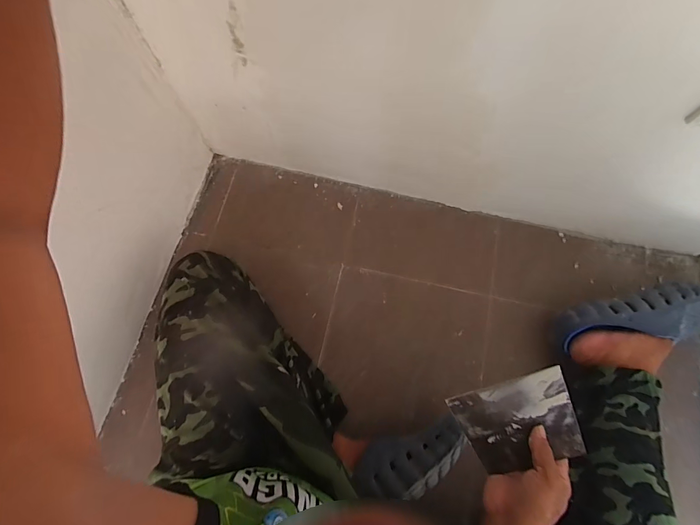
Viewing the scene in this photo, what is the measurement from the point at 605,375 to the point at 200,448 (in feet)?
2.17

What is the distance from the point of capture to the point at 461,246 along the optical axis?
760 mm

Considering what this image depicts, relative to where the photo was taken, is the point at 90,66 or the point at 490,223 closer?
the point at 90,66

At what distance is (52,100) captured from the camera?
27.4 cm

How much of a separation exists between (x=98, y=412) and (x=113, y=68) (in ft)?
1.94

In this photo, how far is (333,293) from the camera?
2.404ft

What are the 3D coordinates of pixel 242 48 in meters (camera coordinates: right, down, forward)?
(-0.159, -0.317, 0.517)

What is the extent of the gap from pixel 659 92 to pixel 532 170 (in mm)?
213

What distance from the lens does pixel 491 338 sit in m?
0.71

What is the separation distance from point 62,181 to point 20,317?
1.210ft

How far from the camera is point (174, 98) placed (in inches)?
25.64

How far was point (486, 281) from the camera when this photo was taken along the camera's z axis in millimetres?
756

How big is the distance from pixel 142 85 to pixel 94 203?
0.693 feet

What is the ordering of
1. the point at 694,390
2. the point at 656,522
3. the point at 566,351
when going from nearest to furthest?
the point at 656,522 → the point at 566,351 → the point at 694,390

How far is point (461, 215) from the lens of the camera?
2.594ft

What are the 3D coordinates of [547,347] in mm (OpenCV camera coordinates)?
(376, 162, 666)

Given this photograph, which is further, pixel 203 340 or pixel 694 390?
pixel 694 390

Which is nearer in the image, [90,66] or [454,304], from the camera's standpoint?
[90,66]

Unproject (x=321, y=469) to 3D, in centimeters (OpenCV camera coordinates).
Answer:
(-3.9, 28.2, 47.6)

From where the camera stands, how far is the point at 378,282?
0.73m

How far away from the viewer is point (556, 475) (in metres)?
0.40

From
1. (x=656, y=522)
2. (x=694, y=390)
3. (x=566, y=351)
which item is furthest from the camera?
(x=694, y=390)

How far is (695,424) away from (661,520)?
0.36m
